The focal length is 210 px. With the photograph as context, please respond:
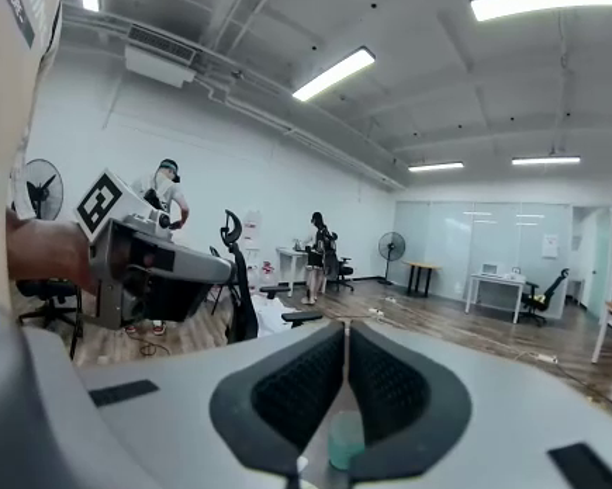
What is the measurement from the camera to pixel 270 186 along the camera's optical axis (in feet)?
12.157

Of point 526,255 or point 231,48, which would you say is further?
point 526,255

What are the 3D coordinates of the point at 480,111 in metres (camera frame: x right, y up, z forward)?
(2.982, 2.304, 2.475)

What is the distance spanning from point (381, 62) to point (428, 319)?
159.22 inches

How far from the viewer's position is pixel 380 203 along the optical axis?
5380mm

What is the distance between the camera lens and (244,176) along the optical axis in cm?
343.3

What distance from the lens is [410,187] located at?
5255 mm

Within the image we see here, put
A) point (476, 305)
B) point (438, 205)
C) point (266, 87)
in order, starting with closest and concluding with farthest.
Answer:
point (266, 87), point (476, 305), point (438, 205)

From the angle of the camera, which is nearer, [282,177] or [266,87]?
[266,87]

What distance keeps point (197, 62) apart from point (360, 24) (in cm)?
215.7

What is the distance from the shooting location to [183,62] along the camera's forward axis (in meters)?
1.901

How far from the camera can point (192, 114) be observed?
2.817 m

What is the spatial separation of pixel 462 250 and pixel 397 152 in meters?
2.902

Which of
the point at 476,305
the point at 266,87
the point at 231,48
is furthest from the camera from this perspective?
the point at 476,305

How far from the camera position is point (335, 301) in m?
3.650

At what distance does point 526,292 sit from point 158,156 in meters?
6.481

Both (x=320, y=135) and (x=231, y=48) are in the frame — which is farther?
(x=320, y=135)

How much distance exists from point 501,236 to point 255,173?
5.013 m

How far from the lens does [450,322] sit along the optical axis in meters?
2.783

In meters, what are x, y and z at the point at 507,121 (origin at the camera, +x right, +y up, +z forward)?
(3.576, 2.189, 2.372)

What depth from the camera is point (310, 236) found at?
427.4 centimetres

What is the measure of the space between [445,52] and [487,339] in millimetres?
3947

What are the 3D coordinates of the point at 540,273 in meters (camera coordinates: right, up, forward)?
(4.329, -0.713, 2.537)
